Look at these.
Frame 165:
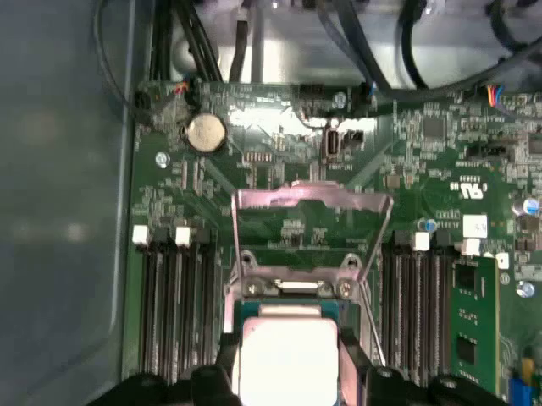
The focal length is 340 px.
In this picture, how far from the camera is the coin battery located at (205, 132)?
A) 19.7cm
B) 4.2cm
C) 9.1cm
A
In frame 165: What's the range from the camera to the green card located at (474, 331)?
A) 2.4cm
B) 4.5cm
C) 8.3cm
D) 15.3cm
D
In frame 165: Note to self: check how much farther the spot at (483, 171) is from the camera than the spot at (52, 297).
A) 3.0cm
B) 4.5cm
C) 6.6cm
C
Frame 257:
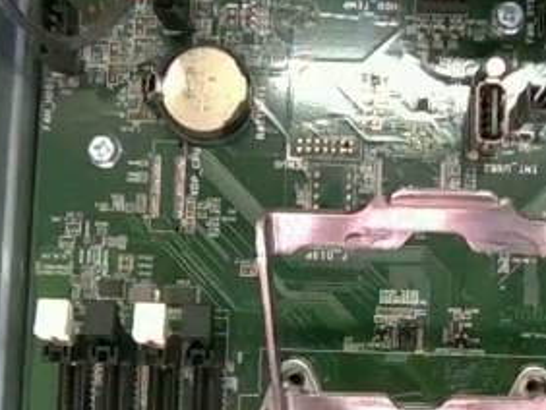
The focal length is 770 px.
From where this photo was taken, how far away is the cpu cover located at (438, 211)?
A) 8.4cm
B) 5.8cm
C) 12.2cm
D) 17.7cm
C
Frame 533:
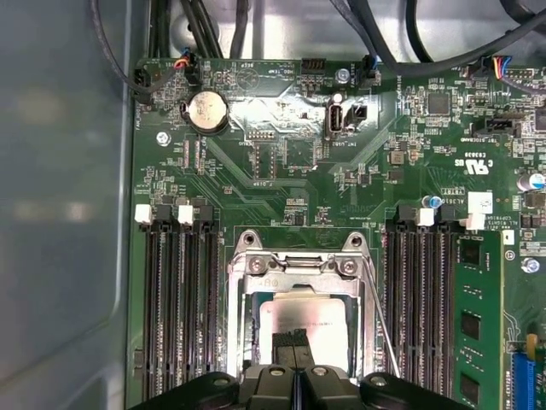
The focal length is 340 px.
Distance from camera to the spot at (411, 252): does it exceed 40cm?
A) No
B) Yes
A
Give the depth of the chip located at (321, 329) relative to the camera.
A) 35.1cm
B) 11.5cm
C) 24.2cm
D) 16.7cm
D
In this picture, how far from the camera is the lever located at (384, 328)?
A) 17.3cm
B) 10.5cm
A
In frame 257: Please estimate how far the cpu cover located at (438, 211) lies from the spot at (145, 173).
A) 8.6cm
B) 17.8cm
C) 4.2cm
A
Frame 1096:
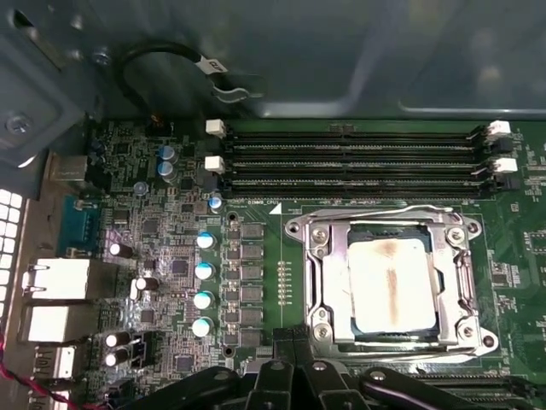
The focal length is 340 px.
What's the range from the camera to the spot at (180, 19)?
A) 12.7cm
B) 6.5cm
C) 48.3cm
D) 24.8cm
A
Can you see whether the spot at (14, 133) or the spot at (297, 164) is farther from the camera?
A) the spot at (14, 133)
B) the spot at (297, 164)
B
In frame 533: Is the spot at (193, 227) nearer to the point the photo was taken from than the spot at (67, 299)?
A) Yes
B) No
B
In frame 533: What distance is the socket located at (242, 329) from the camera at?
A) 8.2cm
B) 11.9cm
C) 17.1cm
C
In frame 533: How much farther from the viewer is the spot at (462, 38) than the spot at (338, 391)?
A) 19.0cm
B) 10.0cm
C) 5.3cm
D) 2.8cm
B
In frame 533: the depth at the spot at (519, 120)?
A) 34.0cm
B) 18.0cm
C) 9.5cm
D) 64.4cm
B
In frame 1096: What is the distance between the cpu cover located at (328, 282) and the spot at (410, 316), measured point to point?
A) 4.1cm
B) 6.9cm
A
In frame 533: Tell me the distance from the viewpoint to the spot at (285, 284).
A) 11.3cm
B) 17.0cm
B
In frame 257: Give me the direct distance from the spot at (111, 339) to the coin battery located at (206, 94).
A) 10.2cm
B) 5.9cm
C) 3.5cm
B
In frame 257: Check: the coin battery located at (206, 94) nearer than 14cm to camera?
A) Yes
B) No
B
